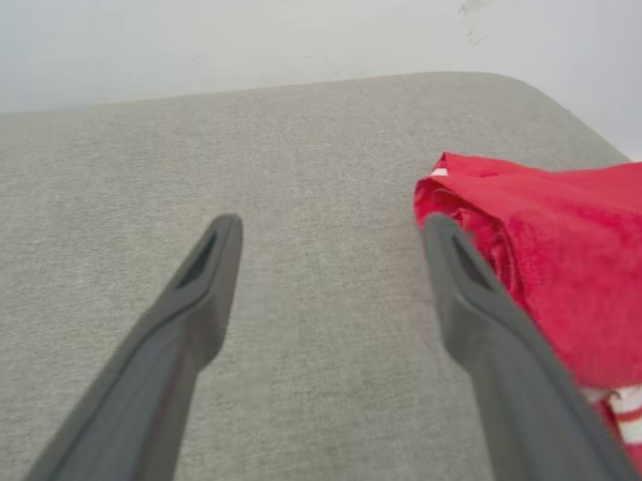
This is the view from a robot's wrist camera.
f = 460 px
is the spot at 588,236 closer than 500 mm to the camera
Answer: Yes
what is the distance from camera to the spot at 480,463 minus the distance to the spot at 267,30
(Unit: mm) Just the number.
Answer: -377
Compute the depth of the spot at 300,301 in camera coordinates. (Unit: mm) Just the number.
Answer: 231
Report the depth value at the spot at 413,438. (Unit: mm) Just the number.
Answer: 187
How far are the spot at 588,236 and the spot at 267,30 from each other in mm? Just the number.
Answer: 476
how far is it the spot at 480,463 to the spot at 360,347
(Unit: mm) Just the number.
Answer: 65
